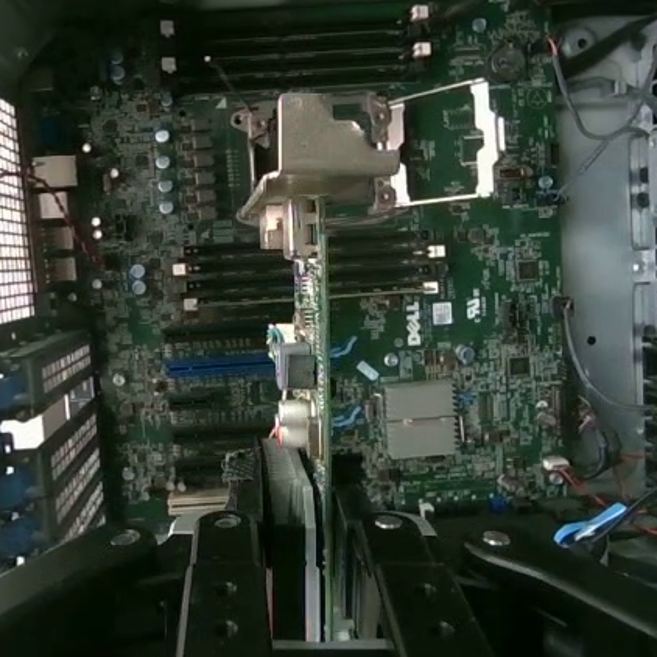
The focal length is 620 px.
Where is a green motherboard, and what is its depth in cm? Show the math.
Pixel: (444, 288)
Edges: (80, 278), (558, 241)
Size in pixels = sqrt((558 - 80)**2 + (278 - 241)**2) = 479 px
Physical size ~ 28.8 cm
Depth = focal length * physical size / size in pixels = 620 * 28.8 / 479 = 37.3 cm
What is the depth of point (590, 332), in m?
0.39
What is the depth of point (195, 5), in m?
0.35
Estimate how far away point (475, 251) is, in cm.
36.9
